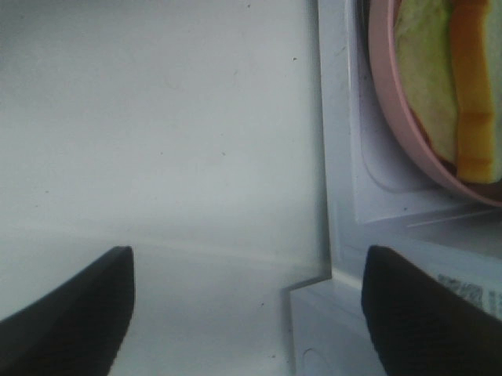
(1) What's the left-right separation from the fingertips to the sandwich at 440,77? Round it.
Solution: Right 11 cm
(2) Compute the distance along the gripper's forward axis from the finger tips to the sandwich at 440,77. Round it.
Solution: 13 cm
